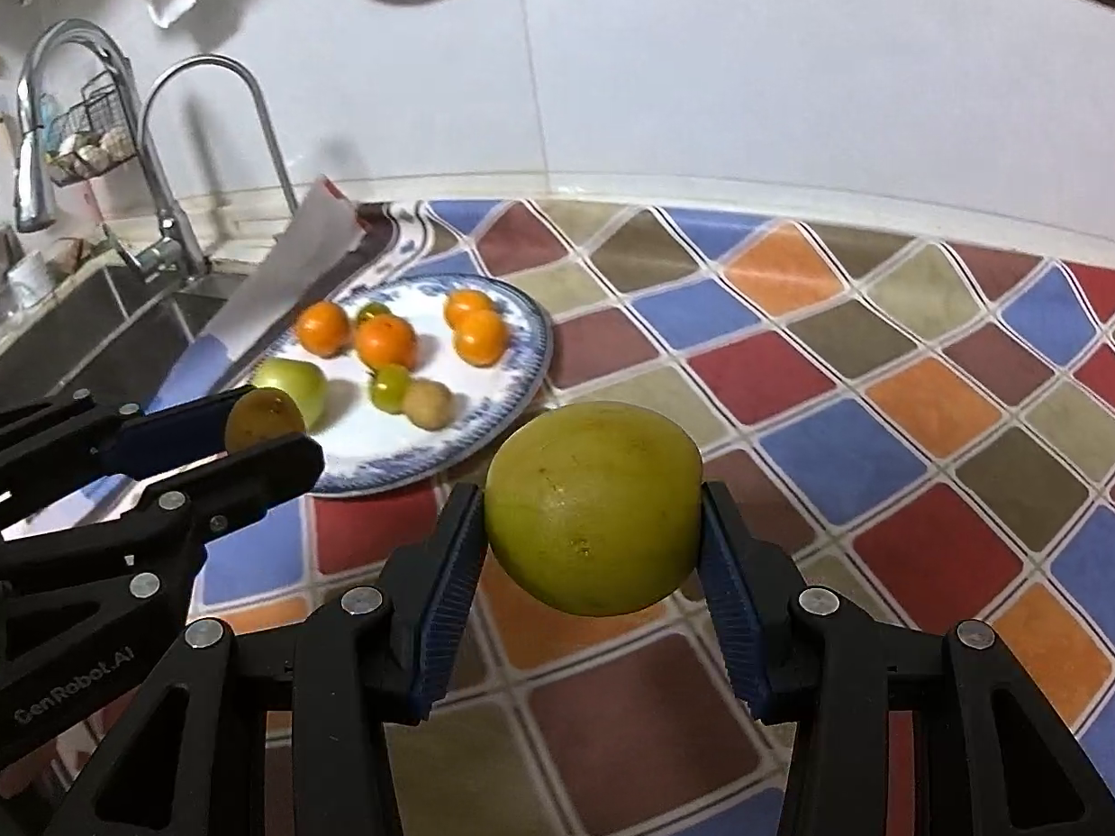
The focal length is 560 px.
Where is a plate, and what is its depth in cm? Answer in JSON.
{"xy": [523, 375], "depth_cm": 32.0}
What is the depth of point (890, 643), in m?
0.07
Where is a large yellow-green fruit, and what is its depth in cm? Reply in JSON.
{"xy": [595, 507], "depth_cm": 10.0}
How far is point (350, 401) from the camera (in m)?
0.33
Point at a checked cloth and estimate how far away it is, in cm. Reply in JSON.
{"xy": [897, 411], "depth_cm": 27.9}
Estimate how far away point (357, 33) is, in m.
0.42
